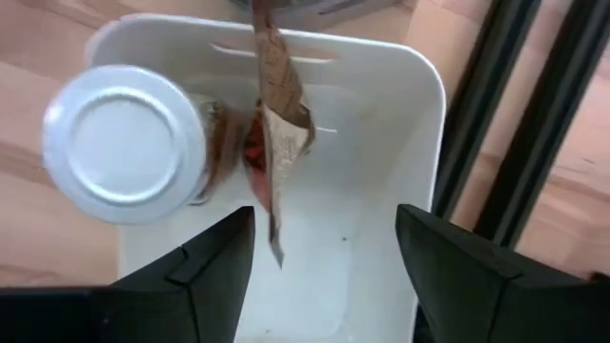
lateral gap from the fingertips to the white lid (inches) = left: 2.4
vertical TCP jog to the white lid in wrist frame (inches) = up: 1.3
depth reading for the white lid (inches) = 3.3
